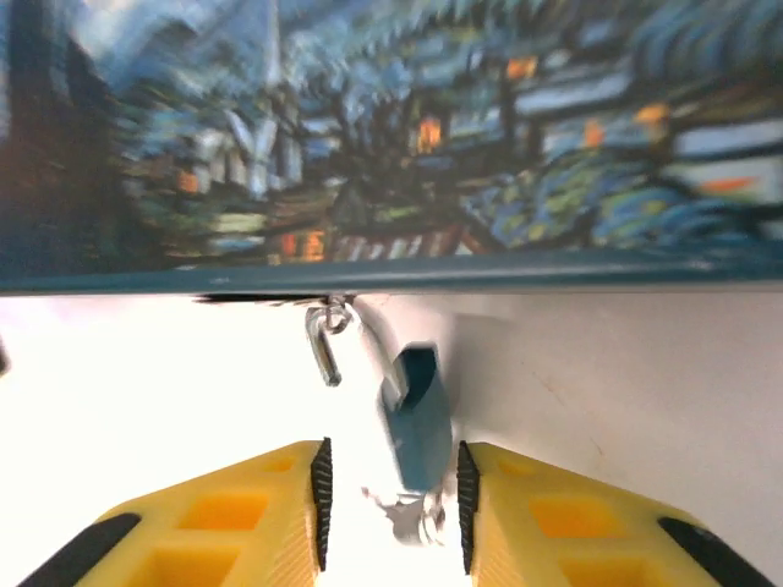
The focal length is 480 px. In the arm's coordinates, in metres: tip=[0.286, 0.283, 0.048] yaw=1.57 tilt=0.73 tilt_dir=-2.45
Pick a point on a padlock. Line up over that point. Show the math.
Padlock: pixel (416, 429)
Going straight down, the gripper lands at: (416, 455)
Gap right in the picture ≈ 0.001 m
Gap up in the picture ≈ 0.006 m
Picture right, in the arm's axes = (cos(yaw), sin(yaw)) = (cos(1.57), sin(1.57)) = (0.001, 1.000)
Picture up, in the arm's axes = (-sin(yaw), cos(yaw)) = (-1.000, 0.001)
Move = gap right × picture right + gap up × picture up = 0.001 × (0.001, 1.000) + 0.006 × (-1.000, 0.001) = (-0.006, 0.001) m
New position = tip + move = (0.286, 0.283) + (-0.006, 0.001) = (0.280, 0.284) m
Distance to move = √((-0.006)² + 0.001²) = 0.006 m
Lined up already (within 0.02 m)? 0.006 < 0.02, so yes
